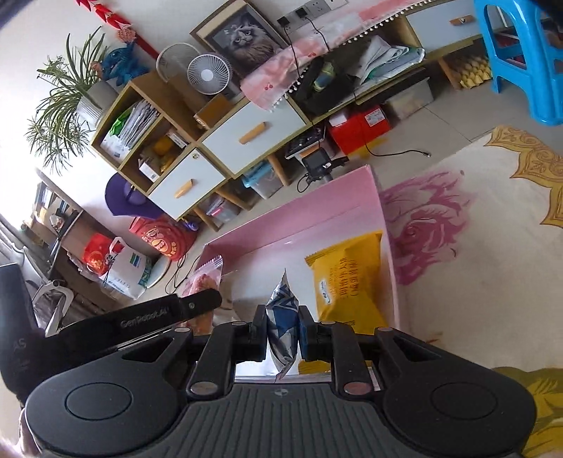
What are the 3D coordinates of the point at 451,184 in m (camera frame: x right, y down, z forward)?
(0.163, -0.063, 0.209)

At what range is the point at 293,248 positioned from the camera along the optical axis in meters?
0.308

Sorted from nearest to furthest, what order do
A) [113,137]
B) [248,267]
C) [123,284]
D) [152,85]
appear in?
[248,267] → [152,85] → [113,137] → [123,284]

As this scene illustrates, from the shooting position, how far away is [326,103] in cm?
81.3

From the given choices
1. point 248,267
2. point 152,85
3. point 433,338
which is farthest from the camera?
point 152,85

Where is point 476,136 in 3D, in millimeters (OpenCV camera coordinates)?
(602, -351, 589)

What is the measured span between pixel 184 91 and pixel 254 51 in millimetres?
341

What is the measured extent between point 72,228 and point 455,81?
2.367 metres

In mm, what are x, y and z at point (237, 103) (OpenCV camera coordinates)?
(-166, -528, 837)

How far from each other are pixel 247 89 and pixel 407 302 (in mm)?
909

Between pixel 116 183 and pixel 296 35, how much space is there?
3.614ft

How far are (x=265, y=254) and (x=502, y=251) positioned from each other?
26.6 centimetres

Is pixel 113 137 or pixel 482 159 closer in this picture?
pixel 482 159

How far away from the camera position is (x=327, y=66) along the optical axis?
27.94 inches

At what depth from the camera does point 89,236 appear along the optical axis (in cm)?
153.5

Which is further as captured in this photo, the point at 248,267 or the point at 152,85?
the point at 152,85

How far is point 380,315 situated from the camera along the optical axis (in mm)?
152

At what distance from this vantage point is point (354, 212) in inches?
10.95

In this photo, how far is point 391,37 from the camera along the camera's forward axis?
68.2 centimetres

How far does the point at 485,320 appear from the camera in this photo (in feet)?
0.430

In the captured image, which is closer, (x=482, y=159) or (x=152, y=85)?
(x=482, y=159)

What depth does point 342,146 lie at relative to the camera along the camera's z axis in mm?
934

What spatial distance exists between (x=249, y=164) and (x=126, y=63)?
776mm
